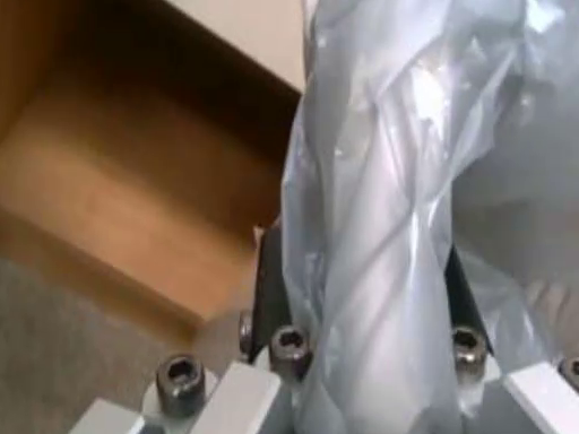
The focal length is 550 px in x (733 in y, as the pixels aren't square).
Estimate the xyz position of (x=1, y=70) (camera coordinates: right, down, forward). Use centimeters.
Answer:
(-22.2, -8.5, 42.2)

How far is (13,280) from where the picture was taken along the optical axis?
1.620ft

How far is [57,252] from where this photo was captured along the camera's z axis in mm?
481

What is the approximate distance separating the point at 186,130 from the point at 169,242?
0.121 metres

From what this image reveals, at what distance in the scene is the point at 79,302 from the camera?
1.688ft

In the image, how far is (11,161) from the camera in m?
0.480

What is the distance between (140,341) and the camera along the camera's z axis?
52.7 cm

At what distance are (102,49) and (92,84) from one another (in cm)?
4.7

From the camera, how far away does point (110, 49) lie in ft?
1.983

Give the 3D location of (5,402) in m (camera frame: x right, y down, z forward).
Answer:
(-0.229, 0.112, 0.444)

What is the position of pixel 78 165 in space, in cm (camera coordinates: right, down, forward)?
(-19.5, -3.6, 51.0)

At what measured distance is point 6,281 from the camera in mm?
490

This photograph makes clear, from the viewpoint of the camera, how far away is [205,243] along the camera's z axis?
0.537 m

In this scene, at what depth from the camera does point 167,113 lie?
23.58 inches
